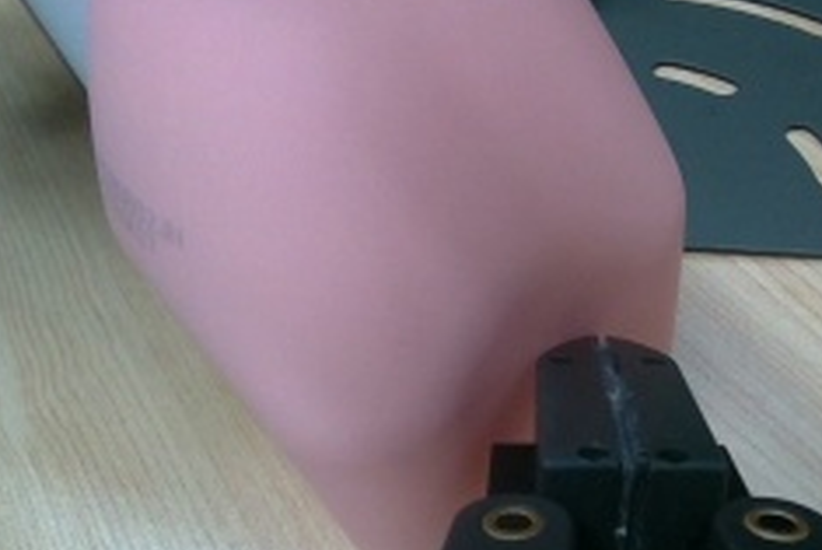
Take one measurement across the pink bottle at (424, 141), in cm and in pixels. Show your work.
Actual size: about 6.7 cm
Endpoints: (189, 325), (592, 11)
Apparent size = sqrt((592 - 189)^2 + (325 - 11)^2) = 511 px
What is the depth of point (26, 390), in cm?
17.9
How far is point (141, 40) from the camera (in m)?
0.087
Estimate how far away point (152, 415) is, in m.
0.172
